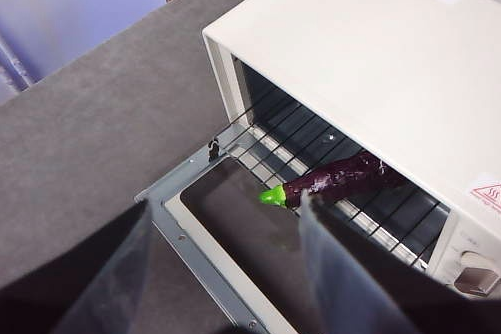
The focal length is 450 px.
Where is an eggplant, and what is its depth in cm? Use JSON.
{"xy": [342, 178], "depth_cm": 42.9}
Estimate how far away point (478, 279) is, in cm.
32.1
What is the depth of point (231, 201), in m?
0.567
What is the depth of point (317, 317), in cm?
46.8
